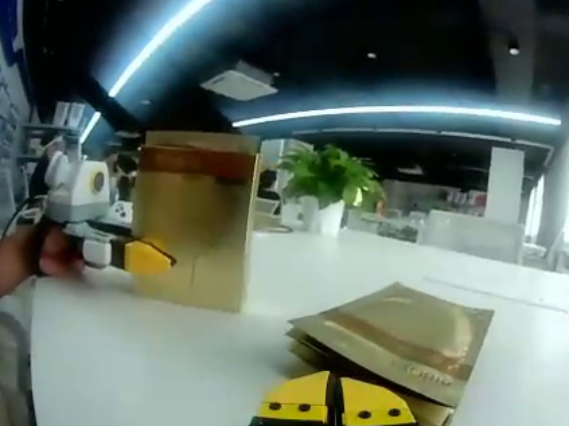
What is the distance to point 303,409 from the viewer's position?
75mm

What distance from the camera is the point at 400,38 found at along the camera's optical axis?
2530mm

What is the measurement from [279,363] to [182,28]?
12.498 feet

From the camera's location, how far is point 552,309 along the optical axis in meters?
0.298

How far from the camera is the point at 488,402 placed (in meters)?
0.120

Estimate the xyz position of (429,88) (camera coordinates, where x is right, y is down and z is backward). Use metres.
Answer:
(1.909, -1.808, -3.347)

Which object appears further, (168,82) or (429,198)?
(429,198)

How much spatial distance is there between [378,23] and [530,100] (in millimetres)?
2414

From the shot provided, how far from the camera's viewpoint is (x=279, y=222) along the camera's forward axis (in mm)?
1091

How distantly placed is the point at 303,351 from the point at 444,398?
11.0 centimetres

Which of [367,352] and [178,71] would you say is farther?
[178,71]

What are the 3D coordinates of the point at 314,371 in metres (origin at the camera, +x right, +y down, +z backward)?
(0.016, 0.108, -0.174)

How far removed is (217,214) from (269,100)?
485.1cm

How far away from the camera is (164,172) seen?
0.846ft

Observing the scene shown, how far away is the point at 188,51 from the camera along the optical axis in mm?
3383

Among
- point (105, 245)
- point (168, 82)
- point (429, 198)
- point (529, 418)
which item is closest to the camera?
point (529, 418)

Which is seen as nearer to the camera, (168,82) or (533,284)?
(533,284)

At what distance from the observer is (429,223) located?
1125 mm

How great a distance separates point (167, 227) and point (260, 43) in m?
3.605

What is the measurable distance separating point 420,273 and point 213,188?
458 mm

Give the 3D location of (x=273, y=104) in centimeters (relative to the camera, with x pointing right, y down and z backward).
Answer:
(-25.3, -192.7, -484.7)

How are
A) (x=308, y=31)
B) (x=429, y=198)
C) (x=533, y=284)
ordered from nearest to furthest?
(x=533, y=284) → (x=308, y=31) → (x=429, y=198)

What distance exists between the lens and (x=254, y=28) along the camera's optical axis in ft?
9.345
